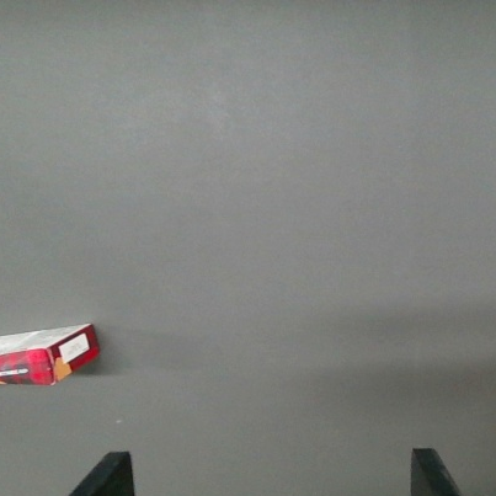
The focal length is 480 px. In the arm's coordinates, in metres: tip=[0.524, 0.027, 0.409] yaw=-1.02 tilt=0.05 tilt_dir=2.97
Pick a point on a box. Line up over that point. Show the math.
Box: at (21, 360)
Where the gripper would land: (302, 276)
Error right in the picture ≈ -0.291 m
Error up in the picture ≈ -0.070 m
Picture right, in the arm's axes = (cos(yaw), sin(yaw)) = (cos(-1.02), sin(-1.02)) = (0.523, -0.852)
Picture up, in the arm's axes = (-sin(yaw), cos(yaw)) = (0.852, 0.523)
Move = error right · picture right + error up · picture up = -0.291 · (0.523, -0.852) + (-0.070) · (0.852, 0.523) = (-0.212, 0.211) m
Target = tip + move = (0.524, 0.027) + (-0.212, 0.211) = (0.312, 0.238) m
Distance to move = √((-0.212)² + 0.211²) = 0.299 m
Lined up before moving (within 0.02 m)? 0.299 ≥ 0.02, so no
